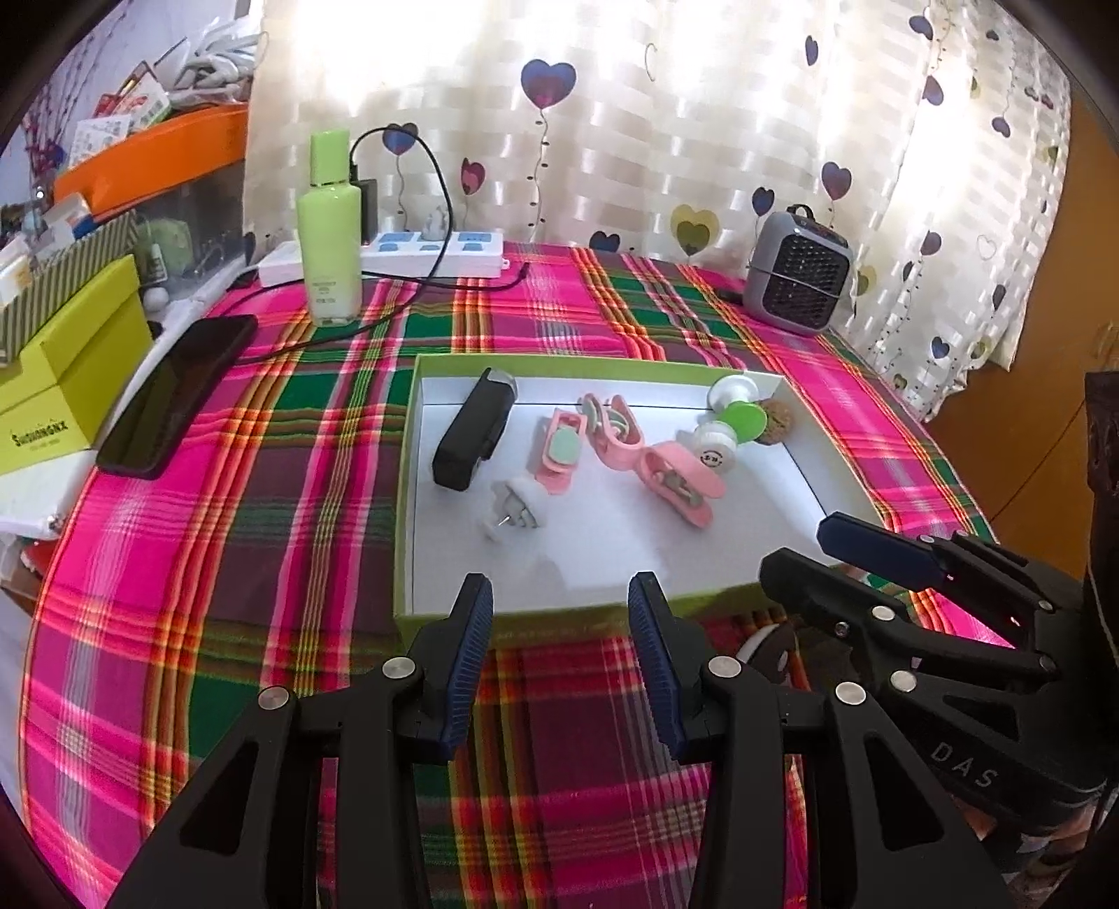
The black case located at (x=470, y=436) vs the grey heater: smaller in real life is the black case.
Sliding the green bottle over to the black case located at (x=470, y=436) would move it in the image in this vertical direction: down.
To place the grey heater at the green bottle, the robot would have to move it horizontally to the left in the image.
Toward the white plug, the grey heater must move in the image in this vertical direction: down.
